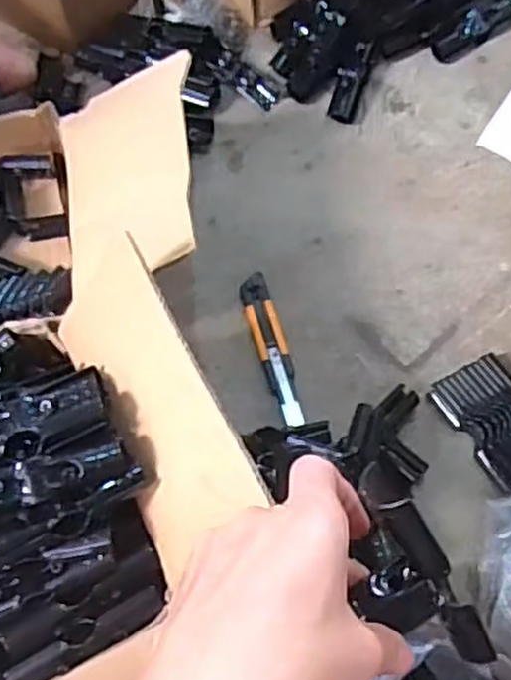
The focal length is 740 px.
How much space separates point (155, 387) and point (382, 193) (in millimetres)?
428

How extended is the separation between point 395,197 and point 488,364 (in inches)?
9.26

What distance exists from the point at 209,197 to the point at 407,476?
40.0 cm

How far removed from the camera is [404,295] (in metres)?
0.82

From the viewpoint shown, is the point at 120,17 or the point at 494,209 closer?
the point at 494,209

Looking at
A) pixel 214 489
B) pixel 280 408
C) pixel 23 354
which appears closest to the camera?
pixel 214 489

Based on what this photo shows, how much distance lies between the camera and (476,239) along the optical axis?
2.766 ft

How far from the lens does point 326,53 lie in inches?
35.87

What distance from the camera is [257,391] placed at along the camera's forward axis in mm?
779

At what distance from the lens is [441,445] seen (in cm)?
73.7

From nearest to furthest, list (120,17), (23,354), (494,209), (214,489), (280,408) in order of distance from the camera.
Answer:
(214,489)
(23,354)
(280,408)
(494,209)
(120,17)

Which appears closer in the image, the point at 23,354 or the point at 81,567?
the point at 81,567

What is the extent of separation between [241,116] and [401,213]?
232mm

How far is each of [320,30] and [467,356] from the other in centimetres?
43.2

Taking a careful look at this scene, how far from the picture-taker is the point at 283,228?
2.832 feet

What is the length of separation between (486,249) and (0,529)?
589 mm

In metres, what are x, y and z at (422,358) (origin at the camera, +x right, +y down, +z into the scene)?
(0.180, 0.021, 0.790)

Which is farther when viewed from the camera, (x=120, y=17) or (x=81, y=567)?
(x=120, y=17)

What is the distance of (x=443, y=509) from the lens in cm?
71.2

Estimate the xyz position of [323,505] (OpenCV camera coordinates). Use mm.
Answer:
(27, 67, 293)

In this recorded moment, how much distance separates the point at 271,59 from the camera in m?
0.94

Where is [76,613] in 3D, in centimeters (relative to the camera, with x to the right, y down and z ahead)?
(-14.0, 21.4, 56.6)

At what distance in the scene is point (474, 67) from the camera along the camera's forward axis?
37.15 inches
